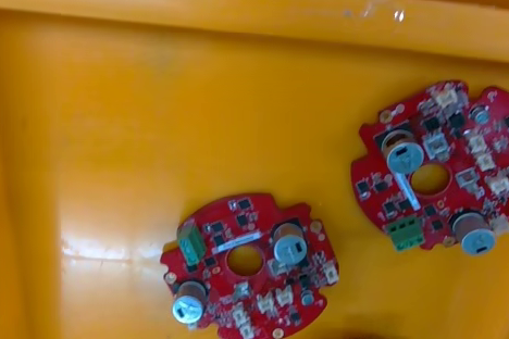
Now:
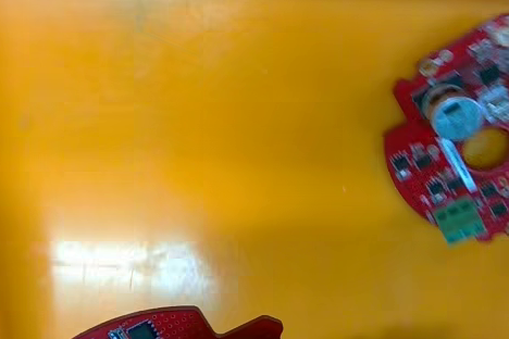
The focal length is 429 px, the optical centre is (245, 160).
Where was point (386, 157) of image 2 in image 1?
[352, 181]
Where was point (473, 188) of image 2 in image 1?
[418, 208]
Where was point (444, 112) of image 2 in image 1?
[396, 153]
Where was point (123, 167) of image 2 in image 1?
[141, 182]
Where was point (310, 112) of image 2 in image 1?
[294, 145]
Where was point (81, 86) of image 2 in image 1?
[111, 116]
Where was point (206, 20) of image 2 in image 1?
[216, 71]
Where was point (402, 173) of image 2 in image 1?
[364, 194]
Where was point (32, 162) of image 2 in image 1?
[64, 174]
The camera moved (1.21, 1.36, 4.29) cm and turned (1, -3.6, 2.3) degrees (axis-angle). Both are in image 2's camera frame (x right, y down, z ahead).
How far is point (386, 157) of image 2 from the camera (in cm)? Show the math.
Same point in image 1: (352, 181)
Lens distortion: small
Corrected for the turn = (352, 181) rotated by (-1, 3.6, -2.3) degrees = (382, 184)
Shift in y = 184 − 157 = 27 px
Pixels from centre = 184 − 160 = 24 px
Depth = (focal length × move down − pixels from centre × move ahead) / shift = (429 × 1.36 − 24 × 4.29) / 27 = (583.44 − 102.96) / 27 = 480.48 / 27 = 17.8 cm
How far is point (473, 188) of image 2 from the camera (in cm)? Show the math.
Same point in image 1: (418, 208)
Lens distortion: small
Corrected for the turn = (418, 208) rotated by (-1, 3.6, -2.3) degrees = (453, 209)
Shift in y = 209 − 188 = 21 px
Pixels from centre = 209 − 160 = 49 px
Depth = (focal length × move down − pixels from centre × move ahead) / shift = (429 × 1.36 − 49 × 4.29) / 21 = (583.44 − 210.21) / 21 = 373.23 / 21 = 17.8 cm
